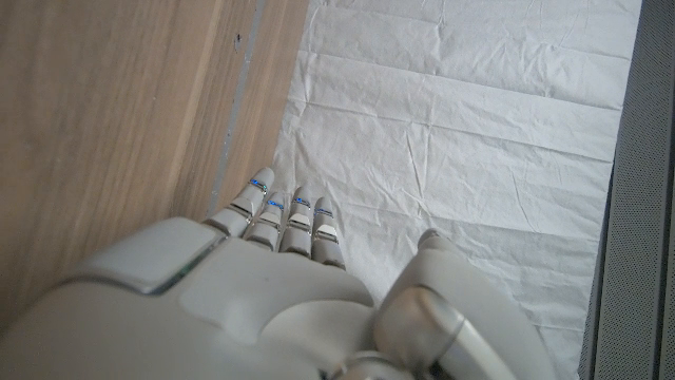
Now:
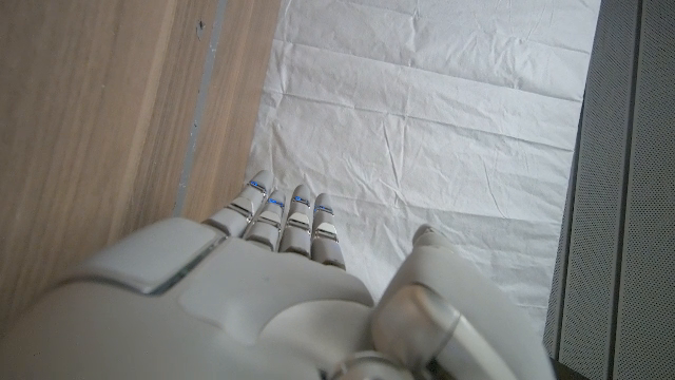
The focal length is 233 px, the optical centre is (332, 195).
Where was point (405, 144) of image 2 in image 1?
[429, 153]
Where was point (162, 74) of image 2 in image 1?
[204, 86]
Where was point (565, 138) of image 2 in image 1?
[603, 149]
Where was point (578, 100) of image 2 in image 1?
[617, 109]
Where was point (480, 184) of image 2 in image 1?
[508, 196]
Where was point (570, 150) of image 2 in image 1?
[608, 161]
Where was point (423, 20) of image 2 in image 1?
[448, 28]
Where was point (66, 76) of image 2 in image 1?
[125, 90]
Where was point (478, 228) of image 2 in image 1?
[506, 242]
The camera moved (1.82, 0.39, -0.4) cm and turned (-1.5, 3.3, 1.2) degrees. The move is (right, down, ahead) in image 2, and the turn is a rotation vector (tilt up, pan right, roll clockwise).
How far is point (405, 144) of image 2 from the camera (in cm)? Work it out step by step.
In image 1: (429, 153)
Lens distortion: small
With the camera's turn undone = (429, 153) rotated by (1.5, -3.3, -1.2) degrees = (413, 146)
Parallax in x = 413 - 405 = 8 px, too small to triangulate
Estimated depth ~ 56.7 cm
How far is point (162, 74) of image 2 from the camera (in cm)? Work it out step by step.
In image 1: (204, 86)
Lens distortion: small, but non-square pixels can throw off triangulation
Estimated depth ~ 19.2 cm
